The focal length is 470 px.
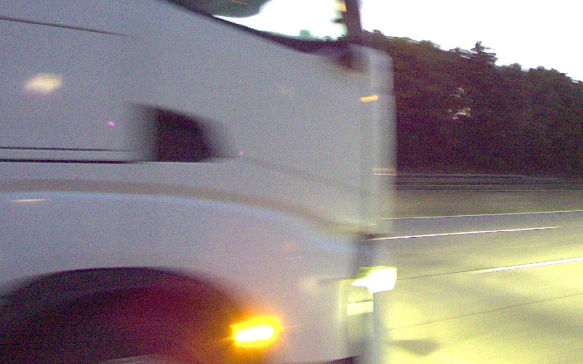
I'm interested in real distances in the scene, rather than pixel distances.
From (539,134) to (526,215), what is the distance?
4447 centimetres

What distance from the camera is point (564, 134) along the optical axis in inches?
2154

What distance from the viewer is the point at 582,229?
12532 mm

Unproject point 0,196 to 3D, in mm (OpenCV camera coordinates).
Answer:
(-1009, 47, 1778)

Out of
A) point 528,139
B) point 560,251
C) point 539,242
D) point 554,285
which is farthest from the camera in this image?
point 528,139

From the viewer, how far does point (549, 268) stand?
733 cm

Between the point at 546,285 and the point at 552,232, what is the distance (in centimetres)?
664

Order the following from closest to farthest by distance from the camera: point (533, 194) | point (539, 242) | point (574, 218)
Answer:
point (539, 242), point (574, 218), point (533, 194)

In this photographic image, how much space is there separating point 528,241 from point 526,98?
156 feet

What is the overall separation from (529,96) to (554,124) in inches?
283

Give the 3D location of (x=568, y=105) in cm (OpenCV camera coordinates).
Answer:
(3497, -922, 5617)

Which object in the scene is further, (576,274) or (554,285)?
(576,274)

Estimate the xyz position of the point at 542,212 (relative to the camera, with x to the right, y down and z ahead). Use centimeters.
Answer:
(1015, 116, 1812)

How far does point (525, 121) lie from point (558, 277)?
49235 millimetres

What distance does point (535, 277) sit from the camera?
21.5 ft

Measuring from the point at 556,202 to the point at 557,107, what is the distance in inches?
1656

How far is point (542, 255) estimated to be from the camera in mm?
8447

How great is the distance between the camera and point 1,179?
1759 mm

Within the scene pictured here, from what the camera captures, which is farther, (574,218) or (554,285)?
(574,218)

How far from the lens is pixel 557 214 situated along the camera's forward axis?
55.9 ft

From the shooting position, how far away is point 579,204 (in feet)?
66.5

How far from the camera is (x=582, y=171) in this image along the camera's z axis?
200 feet

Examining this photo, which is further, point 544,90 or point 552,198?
point 544,90
